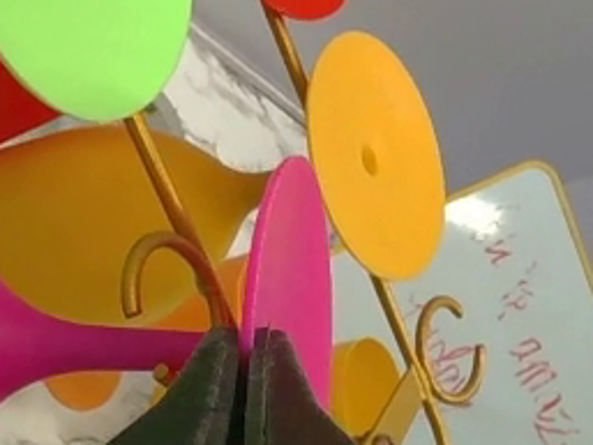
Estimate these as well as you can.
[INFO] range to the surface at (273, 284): 16 cm
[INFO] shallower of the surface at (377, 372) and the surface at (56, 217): the surface at (56, 217)
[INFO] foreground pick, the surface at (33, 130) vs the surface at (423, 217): the surface at (423, 217)
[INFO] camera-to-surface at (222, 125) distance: 80 cm
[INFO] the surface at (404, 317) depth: 79 cm
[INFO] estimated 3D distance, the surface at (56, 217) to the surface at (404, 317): 52 cm
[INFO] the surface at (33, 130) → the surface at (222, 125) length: 46 cm
